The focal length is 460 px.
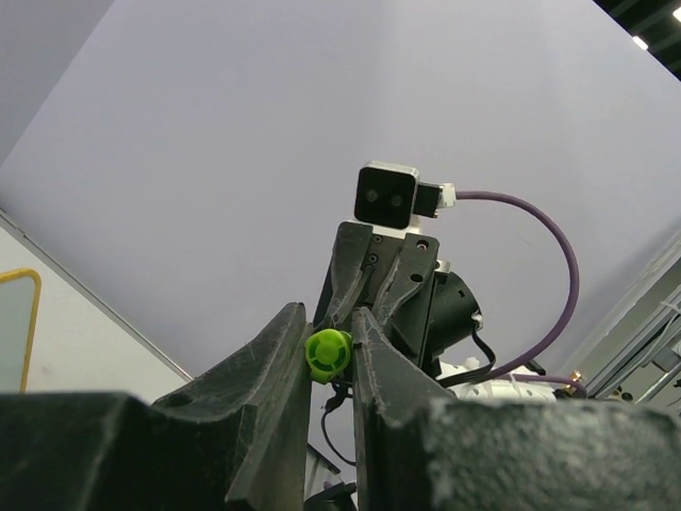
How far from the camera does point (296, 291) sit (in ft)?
2.649

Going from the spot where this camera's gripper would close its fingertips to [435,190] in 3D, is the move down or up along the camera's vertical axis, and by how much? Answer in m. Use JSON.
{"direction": "up", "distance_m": 0.066}

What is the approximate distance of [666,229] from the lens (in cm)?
75.8

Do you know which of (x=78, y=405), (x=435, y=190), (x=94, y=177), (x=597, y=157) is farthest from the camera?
(x=94, y=177)

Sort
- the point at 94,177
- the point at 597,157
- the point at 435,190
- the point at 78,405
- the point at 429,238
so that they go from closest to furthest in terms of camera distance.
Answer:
the point at 78,405, the point at 429,238, the point at 435,190, the point at 597,157, the point at 94,177

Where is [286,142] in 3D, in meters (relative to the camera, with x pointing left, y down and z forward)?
(0.091, -0.193, 0.789)

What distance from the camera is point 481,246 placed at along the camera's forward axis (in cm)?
79.7

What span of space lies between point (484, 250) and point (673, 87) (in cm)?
40.0

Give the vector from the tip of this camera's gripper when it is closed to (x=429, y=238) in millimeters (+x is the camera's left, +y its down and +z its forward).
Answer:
(-62, -29, 152)

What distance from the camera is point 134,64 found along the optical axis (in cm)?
79.8

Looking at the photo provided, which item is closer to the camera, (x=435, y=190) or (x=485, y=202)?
(x=435, y=190)

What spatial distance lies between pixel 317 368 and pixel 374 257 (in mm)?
184

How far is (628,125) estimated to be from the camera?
0.751 meters

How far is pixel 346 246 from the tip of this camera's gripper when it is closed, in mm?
145

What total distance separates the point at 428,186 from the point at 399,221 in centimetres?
3.3

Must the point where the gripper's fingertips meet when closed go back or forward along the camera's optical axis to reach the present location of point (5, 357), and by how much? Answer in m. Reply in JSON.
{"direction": "forward", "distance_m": 0.212}

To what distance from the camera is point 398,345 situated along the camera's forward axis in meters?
0.255

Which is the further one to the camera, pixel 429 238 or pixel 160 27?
pixel 160 27

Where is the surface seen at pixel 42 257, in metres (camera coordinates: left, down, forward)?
(0.510, 0.003, 0.785)

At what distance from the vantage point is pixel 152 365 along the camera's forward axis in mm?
730

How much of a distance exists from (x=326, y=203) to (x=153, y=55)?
15.42 inches

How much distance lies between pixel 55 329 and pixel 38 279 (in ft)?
1.063

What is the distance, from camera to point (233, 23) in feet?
2.557

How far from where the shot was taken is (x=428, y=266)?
0.282 meters

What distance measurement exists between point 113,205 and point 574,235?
802mm

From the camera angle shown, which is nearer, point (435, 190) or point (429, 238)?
point (429, 238)

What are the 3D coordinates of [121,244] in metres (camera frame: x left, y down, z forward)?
(0.392, -0.020, 0.826)
